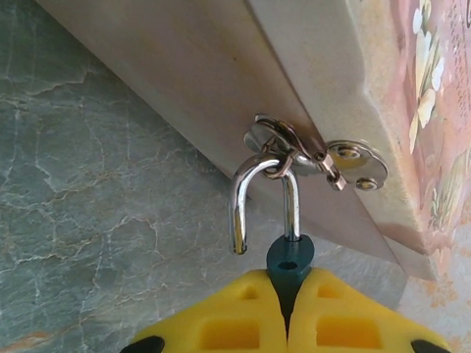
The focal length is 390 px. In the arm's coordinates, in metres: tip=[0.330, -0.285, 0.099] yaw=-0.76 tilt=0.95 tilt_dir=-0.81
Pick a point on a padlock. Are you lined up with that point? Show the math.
Padlock: pixel (288, 257)
Spot straight below the gripper: (96, 189)
Offset right in the image: about 0.002 m
Offset up in the image: about 0.011 m, ignoring height (the point only appears below the landing spot because of the viewpoint)
Image right, in the arm's axes = (cos(yaw), sin(yaw)) = (cos(-0.76), sin(-0.76)) = (0.725, -0.689)
Image up, in the arm's axes = (-sin(yaw), cos(yaw)) = (0.689, 0.725)
Move = offset right * image right + offset up * image up = 0.002 * (0.725, -0.689) + 0.011 * (0.689, 0.725) = (0.009, 0.007) m
Goal = tip + move = (0.330, -0.285) + (0.009, 0.007) = (0.339, -0.278) m
Distance to move = sqrt(0.009^2 + 0.007^2) = 0.011 m
Lined up (within 0.02 m)? 0.011 < 0.02, so yes
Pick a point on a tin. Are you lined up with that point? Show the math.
Tin: pixel (267, 16)
Spot straight below the gripper: (96, 189)
Offset right in the image: about -0.005 m, ignoring height (the point only appears right of the landing spot because of the viewpoint)
Offset up in the image: about 0.066 m
Image right, in the arm's axes = (cos(yaw), sin(yaw)) = (cos(-0.76), sin(-0.76)) = (0.725, -0.689)
Image up, in the arm's axes = (-sin(yaw), cos(yaw)) = (0.689, 0.725)
Move = offset right * image right + offset up * image up = -0.005 * (0.725, -0.689) + 0.066 * (0.689, 0.725) = (0.042, 0.051) m
Goal = tip + move = (0.330, -0.285) + (0.042, 0.051) = (0.372, -0.234) m
Distance to move = sqrt(0.042^2 + 0.051^2) = 0.066 m
Lined up (within 0.02 m)? 0.066 >= 0.02, so no
